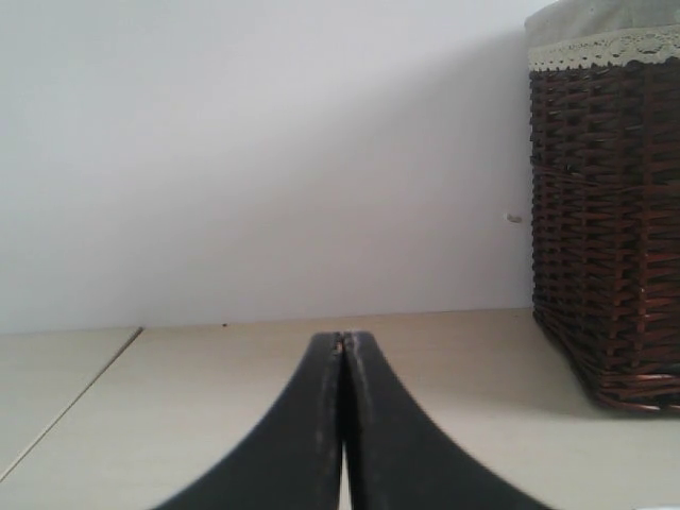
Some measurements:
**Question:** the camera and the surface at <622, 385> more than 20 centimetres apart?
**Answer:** yep

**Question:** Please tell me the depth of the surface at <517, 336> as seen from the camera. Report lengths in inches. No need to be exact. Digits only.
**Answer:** 24

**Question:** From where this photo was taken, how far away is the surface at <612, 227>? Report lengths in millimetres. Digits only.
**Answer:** 427

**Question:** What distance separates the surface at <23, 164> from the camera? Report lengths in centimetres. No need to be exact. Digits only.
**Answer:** 64

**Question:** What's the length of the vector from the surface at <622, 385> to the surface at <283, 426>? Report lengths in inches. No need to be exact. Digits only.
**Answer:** 18

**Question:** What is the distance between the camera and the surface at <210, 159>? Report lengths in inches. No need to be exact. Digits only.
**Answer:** 25

